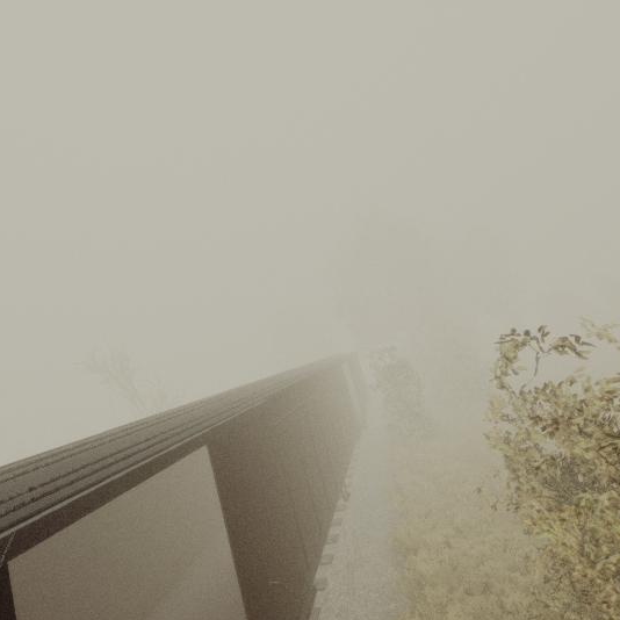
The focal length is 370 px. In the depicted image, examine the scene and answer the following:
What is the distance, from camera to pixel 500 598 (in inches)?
306

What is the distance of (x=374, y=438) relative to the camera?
21791 millimetres

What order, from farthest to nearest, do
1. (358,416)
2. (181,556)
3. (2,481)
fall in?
(358,416) → (181,556) → (2,481)

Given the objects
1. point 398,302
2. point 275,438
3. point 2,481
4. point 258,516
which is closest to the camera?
point 2,481

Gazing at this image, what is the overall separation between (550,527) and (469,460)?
12846mm

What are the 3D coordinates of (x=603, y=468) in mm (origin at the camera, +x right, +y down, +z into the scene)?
(3120, 1709, 4076)

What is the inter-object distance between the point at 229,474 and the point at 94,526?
11.6ft

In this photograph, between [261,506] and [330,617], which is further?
[330,617]

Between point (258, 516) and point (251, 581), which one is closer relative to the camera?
point (251, 581)

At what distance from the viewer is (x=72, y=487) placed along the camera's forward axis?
9.85 feet

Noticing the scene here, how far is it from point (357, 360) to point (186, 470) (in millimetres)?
19371

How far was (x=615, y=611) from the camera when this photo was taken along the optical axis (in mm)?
5305

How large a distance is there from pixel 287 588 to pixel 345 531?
20.7ft

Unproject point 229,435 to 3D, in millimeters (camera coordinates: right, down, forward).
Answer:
(-1239, 1941, 5581)

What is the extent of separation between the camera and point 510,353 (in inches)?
184

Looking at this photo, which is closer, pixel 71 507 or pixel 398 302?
pixel 71 507

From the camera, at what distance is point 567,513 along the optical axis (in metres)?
3.87

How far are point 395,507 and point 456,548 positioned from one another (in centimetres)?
289

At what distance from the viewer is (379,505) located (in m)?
12.9

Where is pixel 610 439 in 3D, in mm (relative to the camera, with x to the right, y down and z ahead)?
(3441, 1507, 4400)

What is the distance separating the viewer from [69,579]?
593 cm
